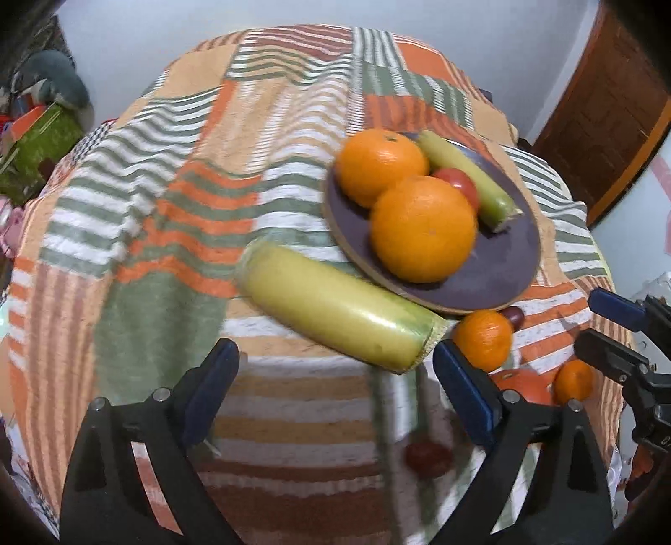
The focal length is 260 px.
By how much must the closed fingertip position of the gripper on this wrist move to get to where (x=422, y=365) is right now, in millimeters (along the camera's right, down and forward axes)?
(47, 18, 0)

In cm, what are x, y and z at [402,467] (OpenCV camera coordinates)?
(3.3, 10.0, 10.0)

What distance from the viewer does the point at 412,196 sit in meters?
0.13

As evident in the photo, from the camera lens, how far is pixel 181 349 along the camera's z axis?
0.385 feet

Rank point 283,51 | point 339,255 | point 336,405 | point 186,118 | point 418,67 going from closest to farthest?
point 336,405 < point 339,255 < point 186,118 < point 283,51 < point 418,67

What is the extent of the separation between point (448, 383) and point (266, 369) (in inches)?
3.59

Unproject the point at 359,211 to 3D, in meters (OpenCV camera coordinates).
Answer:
(0.016, -0.043, 0.185)

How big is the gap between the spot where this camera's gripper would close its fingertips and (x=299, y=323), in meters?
0.02

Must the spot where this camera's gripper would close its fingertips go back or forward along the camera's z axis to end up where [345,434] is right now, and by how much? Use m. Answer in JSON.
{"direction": "back", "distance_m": 0.020}

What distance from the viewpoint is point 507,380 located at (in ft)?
0.34

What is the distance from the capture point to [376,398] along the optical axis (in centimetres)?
12.1

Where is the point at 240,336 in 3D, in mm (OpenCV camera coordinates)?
(-55, 38, 137)

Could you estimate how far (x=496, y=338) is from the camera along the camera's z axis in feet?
0.38

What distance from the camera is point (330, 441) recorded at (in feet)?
0.35

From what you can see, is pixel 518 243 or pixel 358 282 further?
pixel 518 243

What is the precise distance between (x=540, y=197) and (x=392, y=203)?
251mm

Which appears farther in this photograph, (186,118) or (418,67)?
(418,67)

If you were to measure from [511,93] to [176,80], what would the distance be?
1933 millimetres

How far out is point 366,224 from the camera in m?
0.18

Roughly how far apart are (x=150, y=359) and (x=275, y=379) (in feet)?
0.22

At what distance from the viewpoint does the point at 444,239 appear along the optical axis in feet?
0.42

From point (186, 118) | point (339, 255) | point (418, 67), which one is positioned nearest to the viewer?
point (339, 255)

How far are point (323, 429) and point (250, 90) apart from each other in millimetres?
364

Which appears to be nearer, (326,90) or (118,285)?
(118,285)

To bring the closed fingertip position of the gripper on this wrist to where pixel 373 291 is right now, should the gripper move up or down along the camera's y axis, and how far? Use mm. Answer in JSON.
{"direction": "up", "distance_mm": 24}

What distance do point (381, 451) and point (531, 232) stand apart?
0.690 feet

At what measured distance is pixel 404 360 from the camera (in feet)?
0.38
